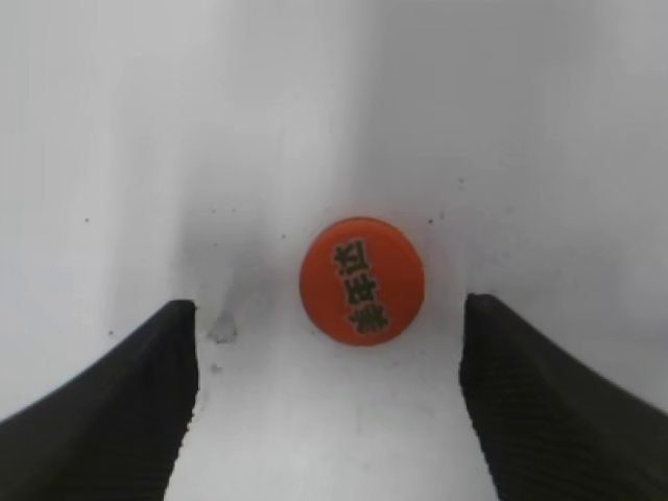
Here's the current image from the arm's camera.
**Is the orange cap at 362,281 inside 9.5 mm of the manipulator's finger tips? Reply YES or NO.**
NO

